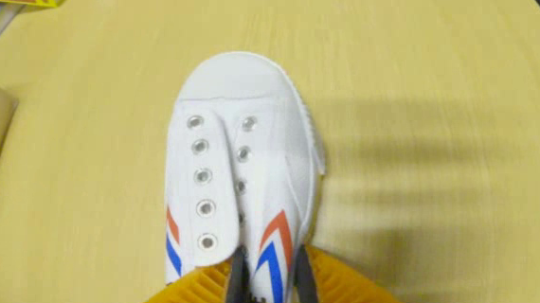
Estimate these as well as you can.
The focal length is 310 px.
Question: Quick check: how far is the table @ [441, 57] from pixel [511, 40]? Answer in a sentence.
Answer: The estimated distance from pixel [511, 40] to the table @ [441, 57] is 8.7 cm.

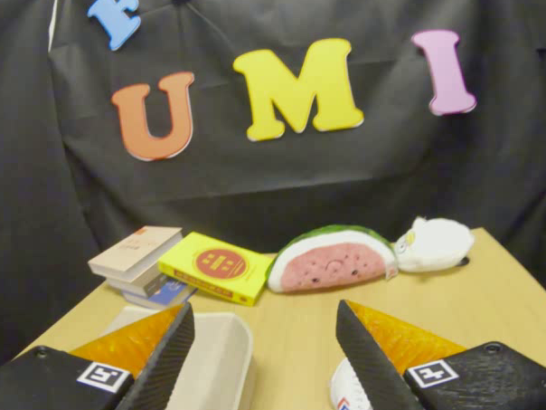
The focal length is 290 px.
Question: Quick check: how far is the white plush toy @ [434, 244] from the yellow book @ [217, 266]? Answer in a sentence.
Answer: The estimated distance from the yellow book @ [217, 266] to the white plush toy @ [434, 244] is 50.9 cm.

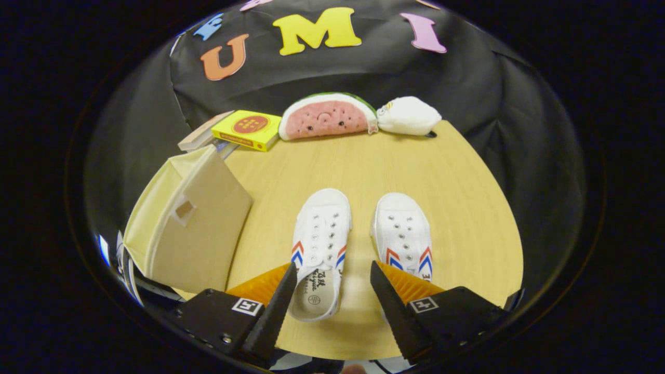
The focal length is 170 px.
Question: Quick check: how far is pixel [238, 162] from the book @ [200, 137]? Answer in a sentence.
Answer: The estimated distance from the book @ [200, 137] to pixel [238, 162] is 23.5 cm.

